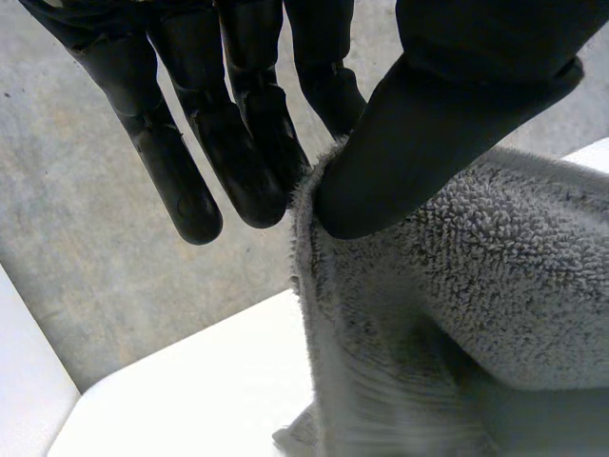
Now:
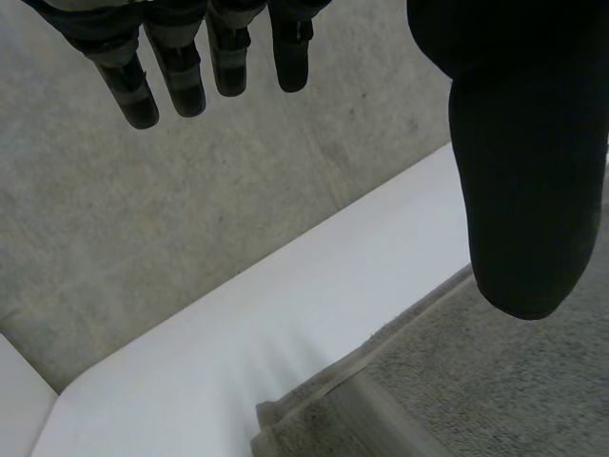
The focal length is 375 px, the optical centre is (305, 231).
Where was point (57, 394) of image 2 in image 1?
[80, 394]
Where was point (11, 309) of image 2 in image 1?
[53, 310]
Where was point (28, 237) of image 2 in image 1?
[76, 248]
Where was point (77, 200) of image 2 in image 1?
[122, 219]
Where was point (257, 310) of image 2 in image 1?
[269, 344]
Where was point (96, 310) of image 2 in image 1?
[125, 321]
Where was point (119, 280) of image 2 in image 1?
[149, 295]
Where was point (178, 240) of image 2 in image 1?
[206, 265]
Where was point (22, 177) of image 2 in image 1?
[79, 194]
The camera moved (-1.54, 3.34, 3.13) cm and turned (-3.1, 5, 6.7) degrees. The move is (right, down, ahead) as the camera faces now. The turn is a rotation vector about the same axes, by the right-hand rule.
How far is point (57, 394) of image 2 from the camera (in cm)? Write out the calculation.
Same point in image 1: (80, 394)
Lens distortion: small
Corrected for the turn = (80, 394) rotated by (3.1, -5, -6.7) degrees = (60, 406)
Parallax in y = 406 - 394 = 12 px
Pixels from centre = 406 - 231 = 175 px
Depth = (focal length * move down - pixels from centre * move ahead) / parallax = (375 * 3.34 - 175 * 3.13) / 12 = (1252.5 - 547.75) / 12 = 704.75 / 12 = 58.7 cm
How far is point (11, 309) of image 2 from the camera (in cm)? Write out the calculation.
Same point in image 1: (53, 310)
Lens distortion: small
Corrected for the turn = (53, 310) rotated by (3.1, -5, -6.7) degrees = (17, 326)
Parallax in y = 326 - 309 = 17 px
Pixels from centre = 326 - 231 = 95 px
Depth = (focal length * move down - pixels from centre * move ahead) / parallax = (375 * 3.34 - 95 * 3.13) / 17 = (1252.5 - 297.35) / 17 = 955.15 / 17 = 56.2 cm
